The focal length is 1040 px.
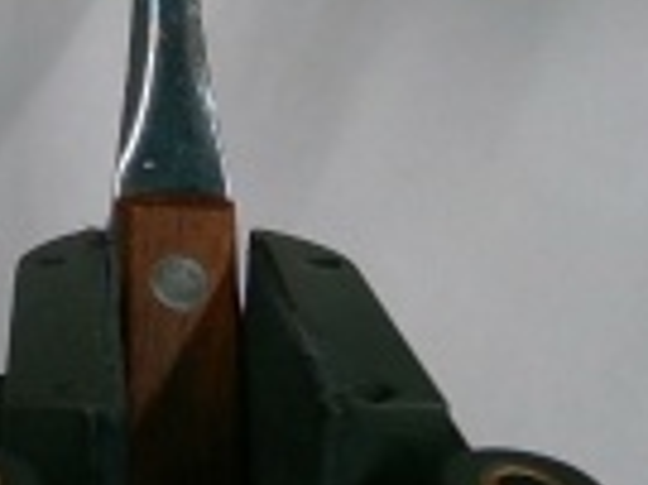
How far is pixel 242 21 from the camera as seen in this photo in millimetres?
207

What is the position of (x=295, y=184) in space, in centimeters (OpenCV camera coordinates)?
(-0.6, -1.0, 19.0)

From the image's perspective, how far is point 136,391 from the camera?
90 mm

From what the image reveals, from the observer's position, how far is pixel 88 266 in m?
0.092

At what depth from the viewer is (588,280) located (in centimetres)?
19.6

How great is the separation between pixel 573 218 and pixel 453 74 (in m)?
0.036

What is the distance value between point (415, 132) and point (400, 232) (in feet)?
0.076

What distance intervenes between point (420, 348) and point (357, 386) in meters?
0.103

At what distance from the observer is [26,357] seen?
7.6 cm

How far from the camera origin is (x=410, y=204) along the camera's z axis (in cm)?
19.5

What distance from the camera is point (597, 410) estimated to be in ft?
0.599

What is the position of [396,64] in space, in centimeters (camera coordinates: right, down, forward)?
(1.3, -3.5, 21.2)

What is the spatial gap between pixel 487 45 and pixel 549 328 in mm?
63

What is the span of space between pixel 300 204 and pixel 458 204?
0.029 m

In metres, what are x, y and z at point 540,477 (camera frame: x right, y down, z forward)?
(0.014, 0.016, 0.075)

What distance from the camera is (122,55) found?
19.5cm

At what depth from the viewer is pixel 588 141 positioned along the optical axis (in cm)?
21.4
